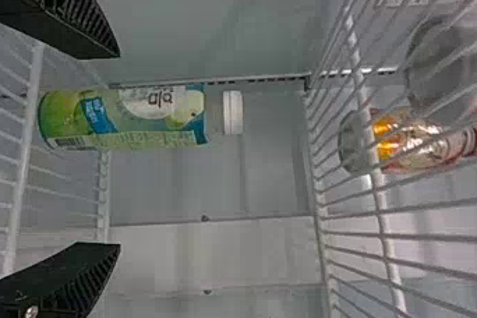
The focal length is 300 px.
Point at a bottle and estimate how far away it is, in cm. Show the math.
Location: (131, 119)
Endpoints: (38, 123), (241, 112)
Apparent size = sqrt((241 - 38)^2 + (123 - 112)^2) = 203 px
Physical size ≈ 17.4 cm
Distance = focal length * physical size / apparent size = 300 * 17.4 / 203 = 25.7 cm
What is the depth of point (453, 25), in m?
0.146
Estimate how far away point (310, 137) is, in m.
0.413
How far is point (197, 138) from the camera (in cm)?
26.9
